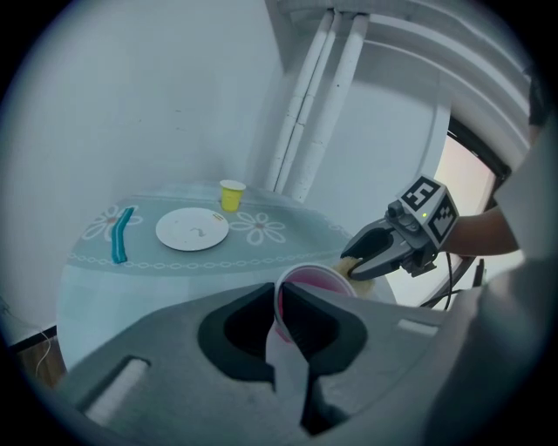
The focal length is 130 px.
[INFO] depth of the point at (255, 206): 464 millimetres
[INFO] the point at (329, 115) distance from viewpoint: 492 millimetres
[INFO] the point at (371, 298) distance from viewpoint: 232 millimetres
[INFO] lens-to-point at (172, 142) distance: 441 millimetres
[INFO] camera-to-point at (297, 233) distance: 393 millimetres
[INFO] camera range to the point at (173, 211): 290 millimetres
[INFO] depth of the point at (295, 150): 632 millimetres
